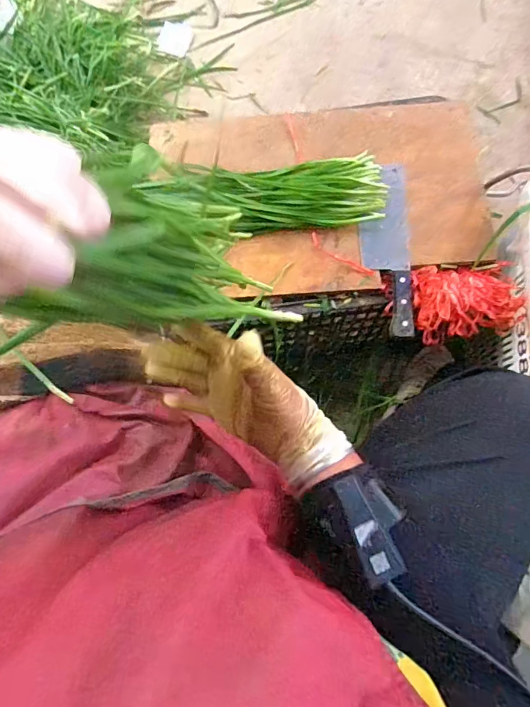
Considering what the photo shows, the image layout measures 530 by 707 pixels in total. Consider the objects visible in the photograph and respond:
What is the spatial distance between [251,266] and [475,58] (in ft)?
3.01

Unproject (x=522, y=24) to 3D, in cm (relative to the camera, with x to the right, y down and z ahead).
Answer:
(64.2, -82.1, 110.0)

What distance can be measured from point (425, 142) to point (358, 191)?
0.16 metres

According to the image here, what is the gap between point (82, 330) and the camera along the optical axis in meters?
0.44

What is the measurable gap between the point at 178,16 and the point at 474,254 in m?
0.99

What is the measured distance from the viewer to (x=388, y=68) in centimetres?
106.6

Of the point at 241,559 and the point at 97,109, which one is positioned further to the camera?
the point at 97,109

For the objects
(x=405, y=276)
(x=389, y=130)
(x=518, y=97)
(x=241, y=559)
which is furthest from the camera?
(x=518, y=97)

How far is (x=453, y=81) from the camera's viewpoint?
1.07 metres

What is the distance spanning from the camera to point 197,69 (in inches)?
42.05

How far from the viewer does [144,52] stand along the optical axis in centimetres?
105.4

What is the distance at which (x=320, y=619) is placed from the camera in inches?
9.74

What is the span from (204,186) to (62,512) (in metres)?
0.48

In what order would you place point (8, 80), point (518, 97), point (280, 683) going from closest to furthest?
1. point (280, 683)
2. point (8, 80)
3. point (518, 97)

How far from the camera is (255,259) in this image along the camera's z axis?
63.4 cm

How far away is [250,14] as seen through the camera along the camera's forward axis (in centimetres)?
111.5

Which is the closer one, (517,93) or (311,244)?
(311,244)

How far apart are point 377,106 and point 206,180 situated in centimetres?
31.4

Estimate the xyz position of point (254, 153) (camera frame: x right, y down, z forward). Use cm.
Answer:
(-1.7, -31.4, 69.5)

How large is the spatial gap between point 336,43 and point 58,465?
1.17 m

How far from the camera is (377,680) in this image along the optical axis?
22.3 cm

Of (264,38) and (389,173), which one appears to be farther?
(264,38)

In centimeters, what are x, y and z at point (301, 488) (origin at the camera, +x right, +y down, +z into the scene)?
(2.9, 10.9, 35.6)
